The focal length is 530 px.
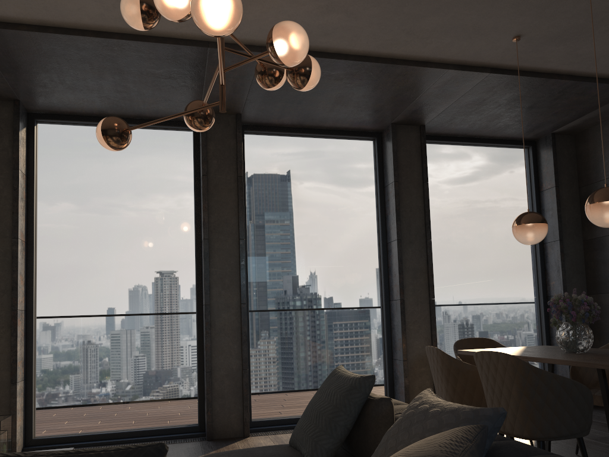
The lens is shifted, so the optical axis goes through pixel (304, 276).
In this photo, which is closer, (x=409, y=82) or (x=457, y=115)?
(x=409, y=82)

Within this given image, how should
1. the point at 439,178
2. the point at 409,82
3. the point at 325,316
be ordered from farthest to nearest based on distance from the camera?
the point at 439,178, the point at 325,316, the point at 409,82

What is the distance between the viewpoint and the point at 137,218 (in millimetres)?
4961

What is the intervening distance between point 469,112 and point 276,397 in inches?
133

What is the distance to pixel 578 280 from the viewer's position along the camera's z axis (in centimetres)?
578

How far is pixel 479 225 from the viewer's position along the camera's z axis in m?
5.85

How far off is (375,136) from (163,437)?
12.0ft

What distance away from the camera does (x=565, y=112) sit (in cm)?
523

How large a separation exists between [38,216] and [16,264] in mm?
561

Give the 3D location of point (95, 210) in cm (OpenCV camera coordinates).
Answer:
(-194, -61, 488)

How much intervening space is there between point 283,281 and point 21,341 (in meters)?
2.39

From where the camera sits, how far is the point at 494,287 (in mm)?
5821

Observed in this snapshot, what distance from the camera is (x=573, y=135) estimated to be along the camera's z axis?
593 centimetres

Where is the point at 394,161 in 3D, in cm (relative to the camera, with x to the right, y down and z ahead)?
(91, -117, 533)

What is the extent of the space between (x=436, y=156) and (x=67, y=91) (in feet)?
12.2

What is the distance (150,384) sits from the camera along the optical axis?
486cm

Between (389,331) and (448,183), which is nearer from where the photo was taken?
(389,331)

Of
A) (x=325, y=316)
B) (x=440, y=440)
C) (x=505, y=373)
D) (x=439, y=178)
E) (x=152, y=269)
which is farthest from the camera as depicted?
(x=439, y=178)

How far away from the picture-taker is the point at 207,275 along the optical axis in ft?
15.7

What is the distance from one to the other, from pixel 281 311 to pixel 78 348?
6.22 feet

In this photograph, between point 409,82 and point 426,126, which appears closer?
point 409,82

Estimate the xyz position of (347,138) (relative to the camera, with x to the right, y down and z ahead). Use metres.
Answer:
(0.45, -1.46, 5.55)

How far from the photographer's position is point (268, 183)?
5.30 metres
